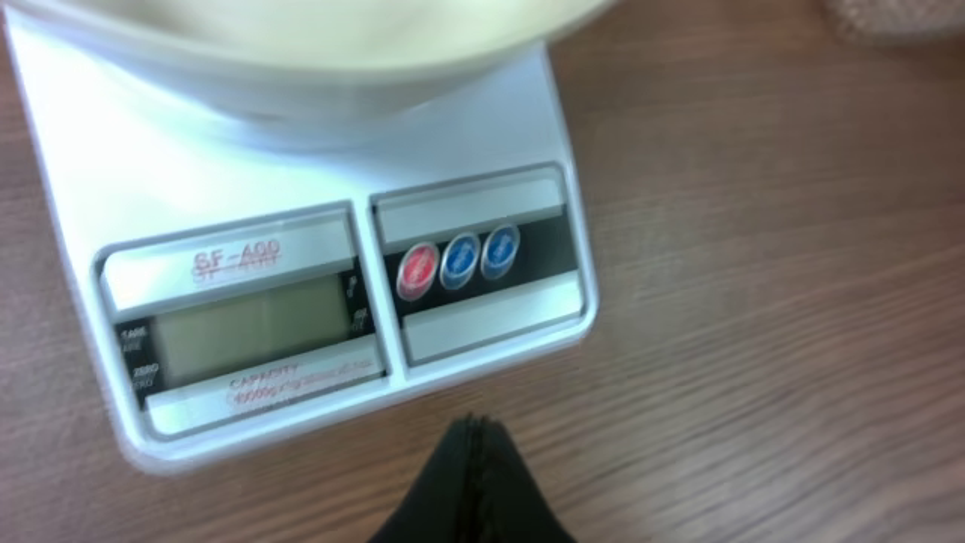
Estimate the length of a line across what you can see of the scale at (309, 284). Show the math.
Physical size ~ 15.3 cm
Edges: (63, 247), (565, 124)
Size in the image = sqrt((565 - 63)**2 + (247 - 124)**2) = 517 px
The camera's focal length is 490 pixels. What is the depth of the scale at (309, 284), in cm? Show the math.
Depth = focal length * physical size / size in the image = 490 * 15.3 / 517 = 14.5 cm
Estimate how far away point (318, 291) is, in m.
0.145
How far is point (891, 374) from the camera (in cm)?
24.4
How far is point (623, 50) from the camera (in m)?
0.212
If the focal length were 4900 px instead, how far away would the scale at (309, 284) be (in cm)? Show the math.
Depth = focal length * physical size / size in the image = 4900 * 15.3 / 517 = 145.0 cm
